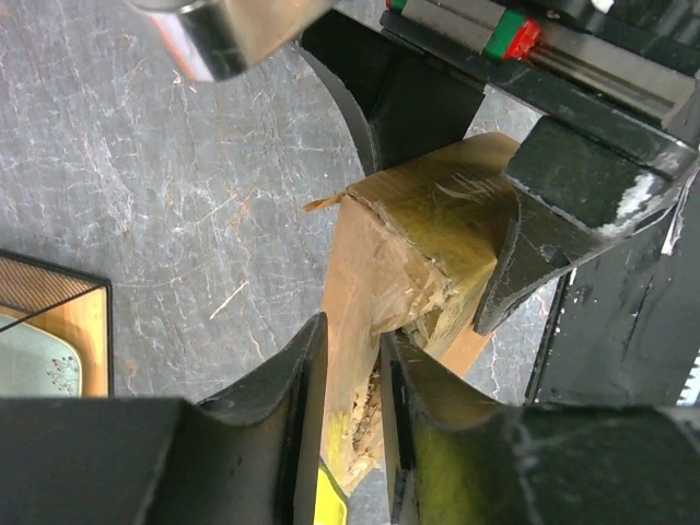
### Say the depth of pixel (98, 158). Report lengths in cm. Answer in a sentence.
The camera sees pixel (98, 158) at a depth of 43.7 cm.

### Can you tell me whether pixel (479, 201) or pixel (235, 430) is closer to the camera? Answer in a sentence.
Of pixel (235, 430) and pixel (479, 201), the one nearer the lens is pixel (235, 430).

### Find the distance between pixel (51, 112) and pixel (267, 487). Report lengths in cm. Answer in a sentence.
The real-world distance between pixel (51, 112) and pixel (267, 487) is approximately 51.5 cm.

### Tell me the distance from the camera to pixel (160, 200). Report lengths in cm. Answer in a sentence.
Looking through the camera, pixel (160, 200) is about 43.6 cm away.

